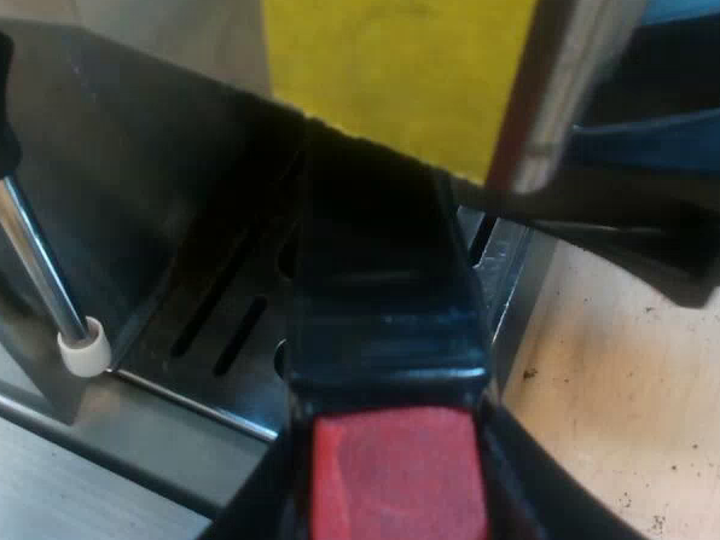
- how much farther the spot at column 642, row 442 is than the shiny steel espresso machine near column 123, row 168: 0.084 m.
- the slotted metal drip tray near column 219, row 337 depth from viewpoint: 0.250 m.
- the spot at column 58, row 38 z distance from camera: 0.175 m.
